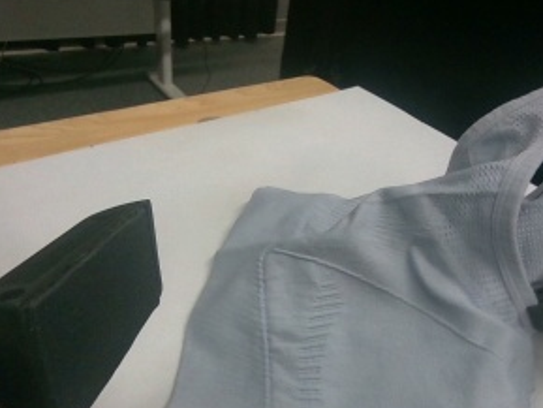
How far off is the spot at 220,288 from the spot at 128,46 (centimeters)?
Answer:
218.6cm
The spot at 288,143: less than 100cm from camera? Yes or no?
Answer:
Yes
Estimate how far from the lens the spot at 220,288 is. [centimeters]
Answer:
29.7cm
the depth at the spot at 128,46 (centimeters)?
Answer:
217.9cm
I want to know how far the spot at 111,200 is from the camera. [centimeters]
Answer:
35.9cm
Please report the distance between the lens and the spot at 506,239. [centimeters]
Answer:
21.9cm
